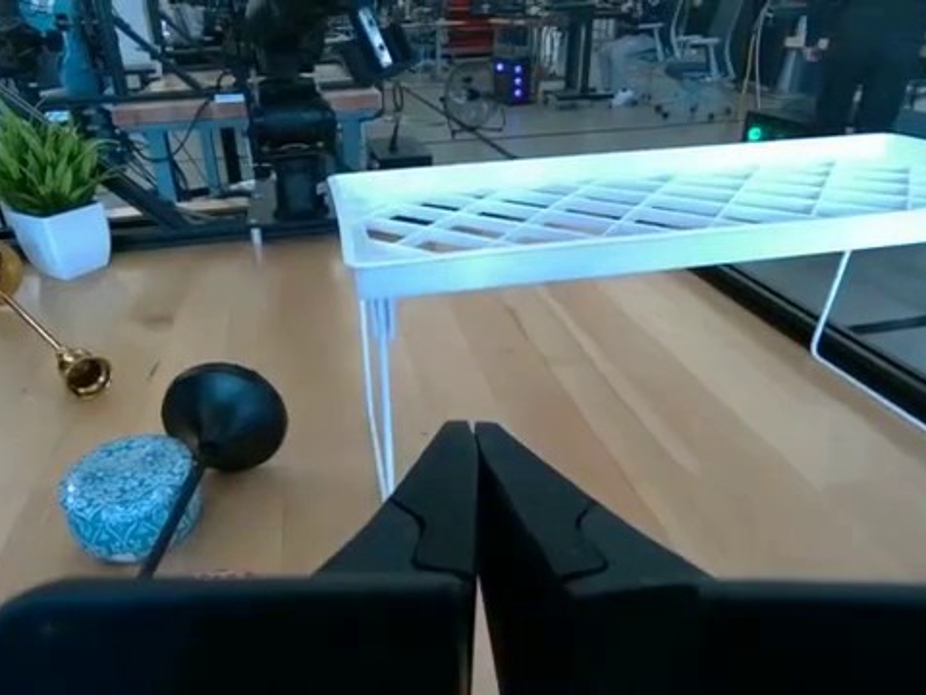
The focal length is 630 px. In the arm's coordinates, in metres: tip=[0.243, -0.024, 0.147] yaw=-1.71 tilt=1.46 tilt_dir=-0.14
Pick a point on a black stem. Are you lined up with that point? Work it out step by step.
Black stem: at (153, 560)
Going straight down, the gripper lands: below the image
Offset right in the image: about -0.142 m
Offset up in the image: about 0.125 m
Image right, in the arm's axes = (cos(yaw), sin(yaw)) = (cos(-1.71), sin(-1.71)) = (-0.139, -0.990)
Image up, in the arm's axes = (-sin(yaw), cos(yaw)) = (0.990, -0.139)
Move = offset right * image right + offset up * image up = -0.142 * (-0.139, -0.990) + 0.125 * (0.990, -0.139) = (0.143, 0.123) m
Target = tip + move = (0.243, -0.024) + (0.143, 0.123) = (0.386, 0.099) m
Length of the move = sqrt(0.143^2 + 0.123^2) = 0.189 m
Lined up (within 0.02 m)? 0.189 >= 0.02, so no
